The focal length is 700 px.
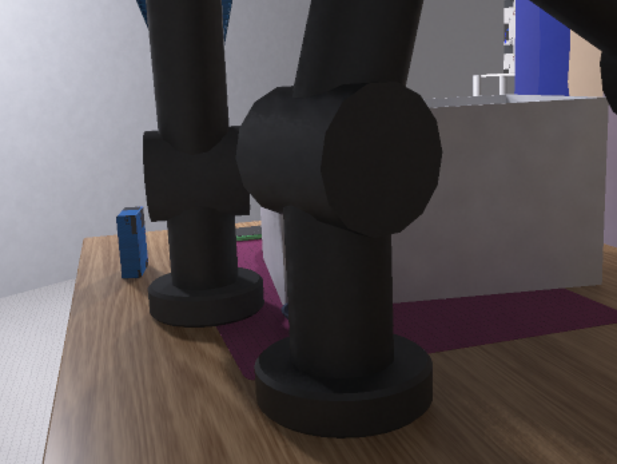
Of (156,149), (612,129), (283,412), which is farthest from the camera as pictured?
(612,129)

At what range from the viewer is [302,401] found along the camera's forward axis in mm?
514

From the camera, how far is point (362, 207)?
1.598ft

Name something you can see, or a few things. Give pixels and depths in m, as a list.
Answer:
- box [132, 242]: 0.956 m

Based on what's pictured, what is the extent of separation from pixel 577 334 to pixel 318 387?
0.312 m

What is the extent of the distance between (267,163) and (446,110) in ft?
1.078

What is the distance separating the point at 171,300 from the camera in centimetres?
75.5

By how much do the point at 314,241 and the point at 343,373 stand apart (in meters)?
0.104

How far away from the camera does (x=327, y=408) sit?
1.669ft

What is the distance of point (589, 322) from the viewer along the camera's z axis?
729mm

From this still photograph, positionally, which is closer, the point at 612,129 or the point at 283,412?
the point at 283,412

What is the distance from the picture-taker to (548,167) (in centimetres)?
81.2

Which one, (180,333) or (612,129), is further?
(612,129)

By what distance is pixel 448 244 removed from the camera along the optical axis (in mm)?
811

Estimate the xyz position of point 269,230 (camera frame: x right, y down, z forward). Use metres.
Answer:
(-0.052, -0.002, 0.922)

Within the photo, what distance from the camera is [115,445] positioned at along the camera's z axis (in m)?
0.517

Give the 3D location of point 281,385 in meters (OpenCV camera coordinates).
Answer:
(-0.021, 0.115, 0.528)

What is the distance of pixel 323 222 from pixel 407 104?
102mm
